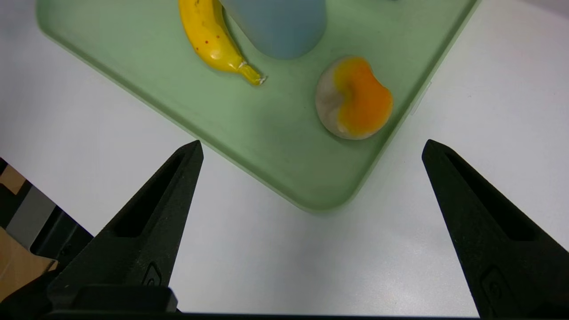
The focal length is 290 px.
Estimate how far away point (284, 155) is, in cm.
24.7
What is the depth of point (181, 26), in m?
0.27
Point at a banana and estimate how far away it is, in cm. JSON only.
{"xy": [212, 42], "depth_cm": 23.5}
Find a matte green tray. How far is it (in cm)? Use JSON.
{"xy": [255, 122], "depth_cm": 25.3}
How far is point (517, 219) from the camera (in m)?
0.08
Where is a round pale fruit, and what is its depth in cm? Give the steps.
Position in the image: (354, 100)
Edges: (327, 69), (375, 132)
Apparent span = √((375 - 327)² + (132 - 69)²) = 79 px
Real span ≈ 5.7 cm
Depth = focal length × real span / apparent span = 290 × 5.7 / 79 = 20.9 cm
